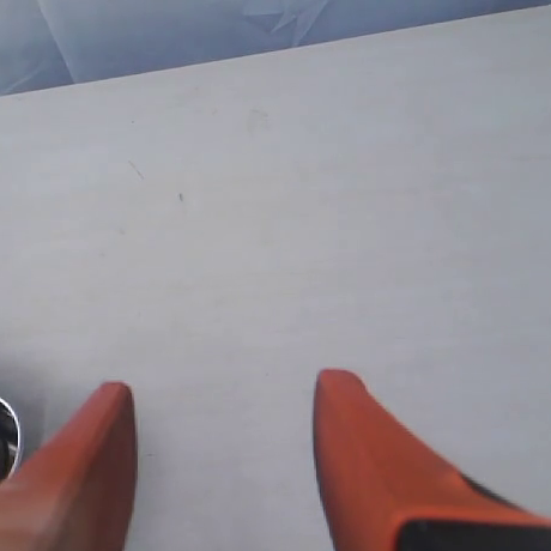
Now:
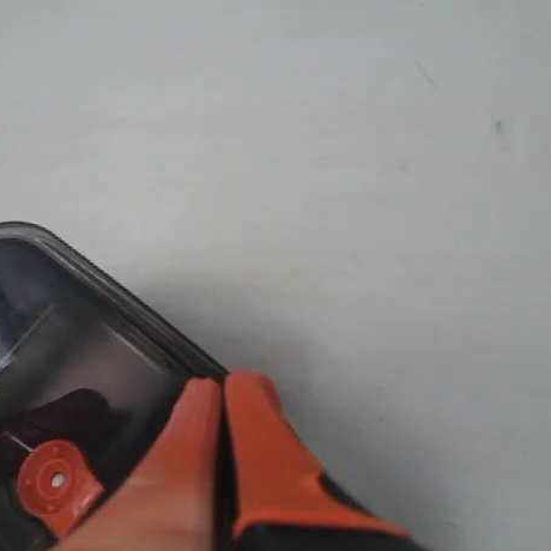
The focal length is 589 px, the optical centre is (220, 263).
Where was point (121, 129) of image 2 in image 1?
out of view
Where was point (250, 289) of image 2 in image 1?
[13, 335]
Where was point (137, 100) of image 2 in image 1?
out of view
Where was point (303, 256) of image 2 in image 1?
[52, 306]
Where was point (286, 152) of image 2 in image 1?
[39, 235]
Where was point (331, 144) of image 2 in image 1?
[70, 225]
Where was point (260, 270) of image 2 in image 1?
[20, 320]
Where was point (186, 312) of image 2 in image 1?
out of view
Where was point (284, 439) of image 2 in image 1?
on the gripper
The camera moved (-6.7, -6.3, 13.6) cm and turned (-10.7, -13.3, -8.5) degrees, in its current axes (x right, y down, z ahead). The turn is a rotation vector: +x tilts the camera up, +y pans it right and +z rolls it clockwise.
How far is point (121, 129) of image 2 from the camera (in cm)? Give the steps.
Match in image 1: out of view, so can't triangulate
Depth ≈ 42.9 cm
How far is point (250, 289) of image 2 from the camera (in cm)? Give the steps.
Match in image 1: (13, 335)
Lens distortion: small
Corrected for the turn = (13, 335) rotated by (10.7, 13.3, 8.5) degrees = (158, 204)
Parallax in x = 158 - 250 = -92 px
Pixels from centre = 158 - 220 = -62 px
Depth = (focal length · move right - pixels from centre · move ahead) / parallax = (589 · (-6.7) - (-62) · 13.6) / (-92) = (-3946.3 - (-843.2)) / (-92) = -3103.1 / (-92) = 33.7 cm
